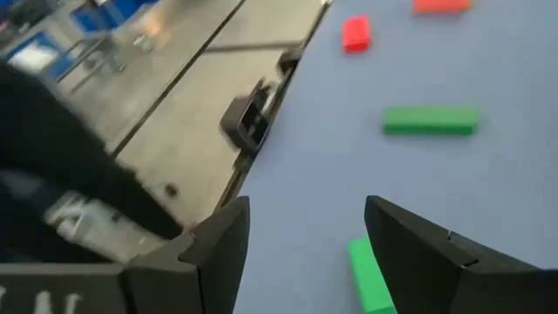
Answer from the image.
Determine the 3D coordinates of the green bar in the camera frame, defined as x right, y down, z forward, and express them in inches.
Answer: (5.3, -1.3, 9.9)
